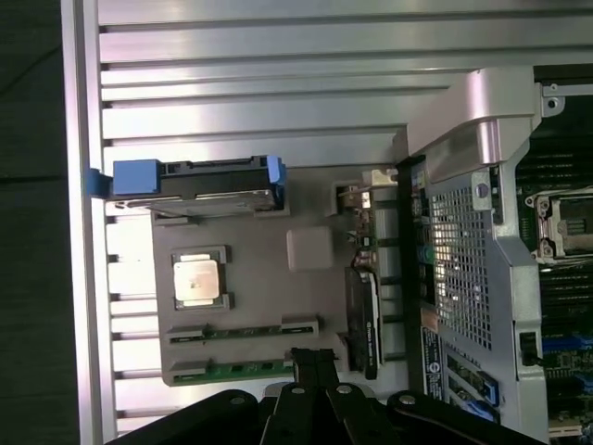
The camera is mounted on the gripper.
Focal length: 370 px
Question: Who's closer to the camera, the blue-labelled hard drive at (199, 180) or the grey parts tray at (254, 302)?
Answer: The blue-labelled hard drive

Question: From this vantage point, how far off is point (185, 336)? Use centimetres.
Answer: 34.2 cm

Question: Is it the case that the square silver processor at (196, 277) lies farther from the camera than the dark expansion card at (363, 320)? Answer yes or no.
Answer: Yes

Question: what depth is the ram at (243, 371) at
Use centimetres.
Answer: 35.2 cm

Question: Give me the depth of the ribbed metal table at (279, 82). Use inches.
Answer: 15.1 in

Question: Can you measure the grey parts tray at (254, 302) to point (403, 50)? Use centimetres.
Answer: 30.8 cm

